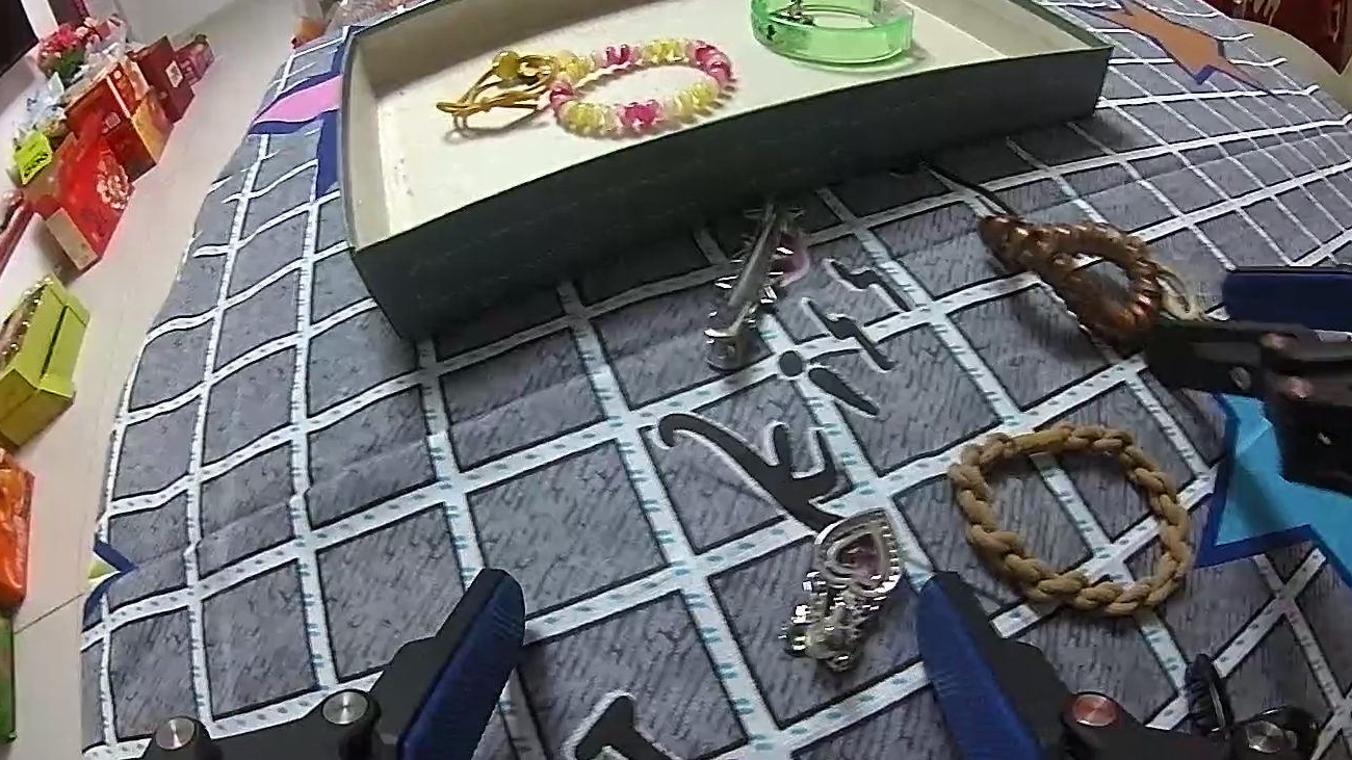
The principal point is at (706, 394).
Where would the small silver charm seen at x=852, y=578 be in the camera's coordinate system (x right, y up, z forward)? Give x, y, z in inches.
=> (1.1, -1.3, 4.9)
